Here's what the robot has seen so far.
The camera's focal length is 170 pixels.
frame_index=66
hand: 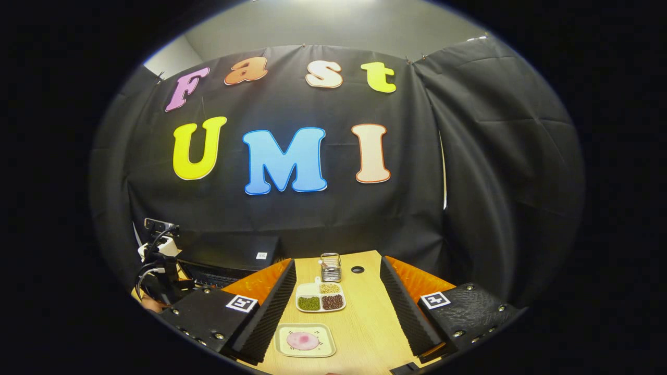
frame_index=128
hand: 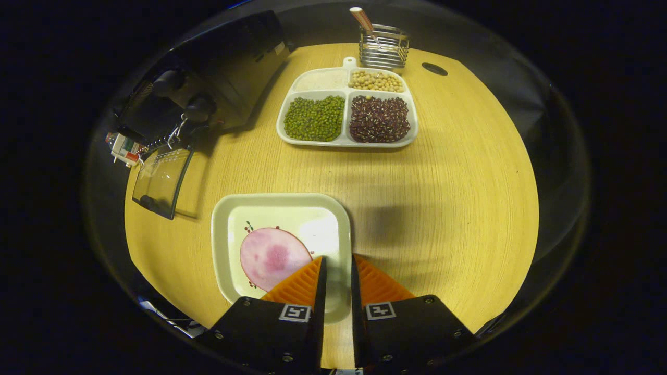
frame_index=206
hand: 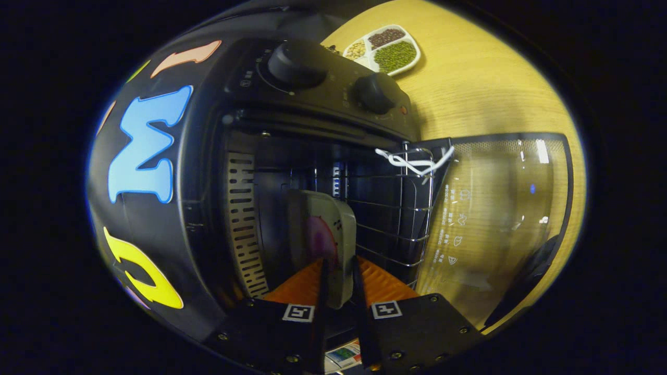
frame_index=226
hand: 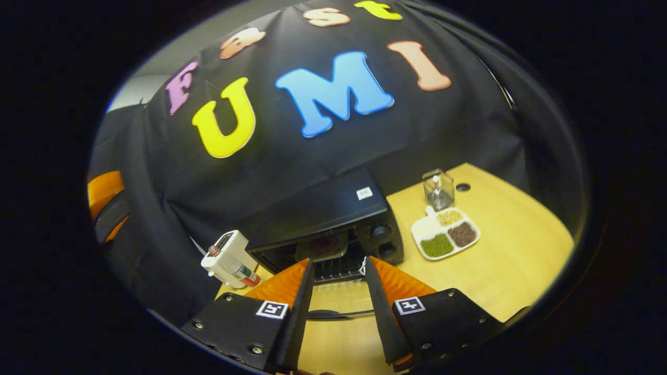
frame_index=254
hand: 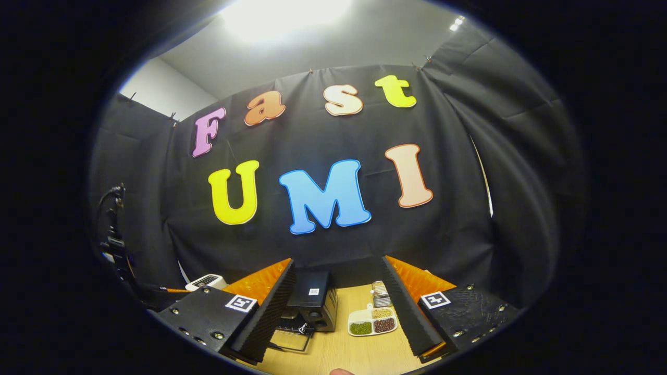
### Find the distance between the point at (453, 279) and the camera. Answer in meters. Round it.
0.57 m

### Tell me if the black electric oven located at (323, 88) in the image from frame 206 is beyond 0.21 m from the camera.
no

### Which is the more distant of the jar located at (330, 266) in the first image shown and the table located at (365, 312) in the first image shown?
the jar

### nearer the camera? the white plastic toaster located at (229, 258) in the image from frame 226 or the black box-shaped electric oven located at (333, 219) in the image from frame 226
the black box-shaped electric oven

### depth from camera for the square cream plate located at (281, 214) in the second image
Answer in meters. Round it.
0.16 m

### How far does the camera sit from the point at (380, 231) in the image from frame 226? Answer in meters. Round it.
0.29 m

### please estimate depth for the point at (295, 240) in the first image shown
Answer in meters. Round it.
0.69 m

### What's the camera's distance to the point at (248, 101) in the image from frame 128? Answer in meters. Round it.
0.16 m

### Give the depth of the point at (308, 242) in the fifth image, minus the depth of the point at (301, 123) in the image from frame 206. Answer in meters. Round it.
0.58 m

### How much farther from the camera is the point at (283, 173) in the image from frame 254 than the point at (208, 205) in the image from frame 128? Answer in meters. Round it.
0.49 m

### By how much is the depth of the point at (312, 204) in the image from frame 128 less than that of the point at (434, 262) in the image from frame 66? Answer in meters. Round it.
0.60 m

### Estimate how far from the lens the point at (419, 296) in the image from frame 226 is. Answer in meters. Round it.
0.07 m

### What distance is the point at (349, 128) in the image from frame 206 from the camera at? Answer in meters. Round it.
0.10 m

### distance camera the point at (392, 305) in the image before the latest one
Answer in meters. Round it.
0.07 m

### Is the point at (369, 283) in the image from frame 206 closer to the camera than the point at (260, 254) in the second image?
yes

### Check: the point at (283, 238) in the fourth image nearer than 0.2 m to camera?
no

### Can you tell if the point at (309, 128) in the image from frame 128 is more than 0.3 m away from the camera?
no

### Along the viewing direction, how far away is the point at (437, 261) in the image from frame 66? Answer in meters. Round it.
0.76 m

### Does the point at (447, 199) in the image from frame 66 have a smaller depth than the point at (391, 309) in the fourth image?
no

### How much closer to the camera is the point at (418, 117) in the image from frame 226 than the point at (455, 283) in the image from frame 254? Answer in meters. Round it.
0.08 m

